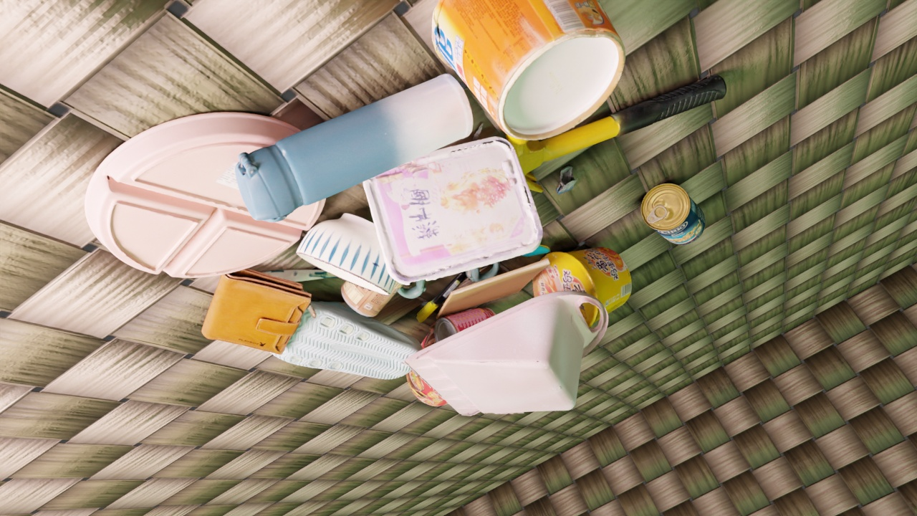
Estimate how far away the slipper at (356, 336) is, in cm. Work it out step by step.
Opposite edges: (296, 329), (420, 349)
Physical size across the line of sight: about 17.8 cm
Size in the image = sqrt((420 - 296)^2 + (349 - 329)^2) = 126 px
Focal length: about 660 px
Distance = focal length * physical size / size in the image = 660 * 17.8 / 126 = 93.2 cm
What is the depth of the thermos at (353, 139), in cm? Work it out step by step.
Opposite edges: (241, 196), (470, 106)
Physical size across the line of sight: about 22.6 cm
Size in the image = sqrt((470 - 241)^2 + (196 - 106)^2) = 246 px
Distance = focal length * physical size / size in the image = 660 * 22.6 / 246 = 60.6 cm
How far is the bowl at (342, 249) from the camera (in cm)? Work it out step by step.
Opposite edges: (302, 239), (399, 286)
Physical size across the line of sight: about 12.3 cm
Size in the image = sqrt((399 - 302)^2 + (286 - 239)^2) = 108 px
Distance = focal length * physical size / size in the image = 660 * 12.3 / 108 = 75.2 cm
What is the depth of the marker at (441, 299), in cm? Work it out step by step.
Opposite edges: (417, 320), (465, 272)
Physical size across the line of sight: about 10.6 cm
Size in the image = sqrt((465 - 417)^2 + (320 - 272)^2) = 68 px
Distance = focal length * physical size / size in the image = 660 * 10.6 / 68 = 102.9 cm
